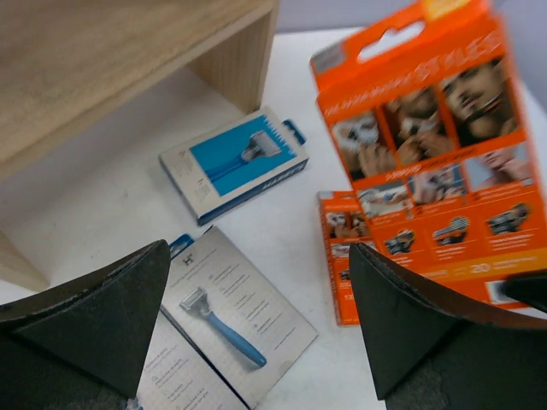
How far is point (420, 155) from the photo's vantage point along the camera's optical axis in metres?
0.20

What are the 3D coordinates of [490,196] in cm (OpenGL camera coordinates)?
(12.5, 0.7, -19.1)

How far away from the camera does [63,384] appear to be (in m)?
0.07

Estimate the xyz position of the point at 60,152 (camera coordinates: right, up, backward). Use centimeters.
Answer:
(-30.6, 8.1, -48.1)

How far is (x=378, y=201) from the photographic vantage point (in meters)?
0.22

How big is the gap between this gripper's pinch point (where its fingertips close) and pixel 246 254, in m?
0.32

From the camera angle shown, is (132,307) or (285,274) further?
(285,274)

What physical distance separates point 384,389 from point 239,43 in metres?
0.45

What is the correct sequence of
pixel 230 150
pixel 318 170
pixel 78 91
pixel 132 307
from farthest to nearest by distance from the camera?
pixel 318 170 → pixel 230 150 → pixel 78 91 → pixel 132 307

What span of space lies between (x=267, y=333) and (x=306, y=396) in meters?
0.09

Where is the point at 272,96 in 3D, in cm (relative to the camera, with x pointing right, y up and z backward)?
(0.1, 19.4, -58.3)

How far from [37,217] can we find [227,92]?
0.33m

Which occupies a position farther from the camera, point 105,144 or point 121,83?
point 105,144

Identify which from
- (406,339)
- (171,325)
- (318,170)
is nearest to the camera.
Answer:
(406,339)

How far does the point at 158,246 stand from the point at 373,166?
13.8 centimetres

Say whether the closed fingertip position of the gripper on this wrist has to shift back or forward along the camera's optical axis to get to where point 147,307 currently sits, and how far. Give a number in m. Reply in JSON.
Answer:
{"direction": "back", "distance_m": 0.027}

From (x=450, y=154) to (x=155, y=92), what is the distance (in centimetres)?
49.0

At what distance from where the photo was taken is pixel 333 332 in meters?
0.44

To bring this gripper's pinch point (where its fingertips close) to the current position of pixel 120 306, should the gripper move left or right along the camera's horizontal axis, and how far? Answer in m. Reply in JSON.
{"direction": "left", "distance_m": 0.041}

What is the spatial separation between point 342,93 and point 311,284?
315 mm

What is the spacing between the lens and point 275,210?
0.50 m

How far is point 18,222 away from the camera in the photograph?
0.43m

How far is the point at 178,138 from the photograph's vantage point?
20.49 inches

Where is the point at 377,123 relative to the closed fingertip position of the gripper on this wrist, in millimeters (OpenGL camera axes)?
(67, 67, -46)

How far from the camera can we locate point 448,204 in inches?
7.94

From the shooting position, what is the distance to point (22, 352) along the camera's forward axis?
2.42 inches
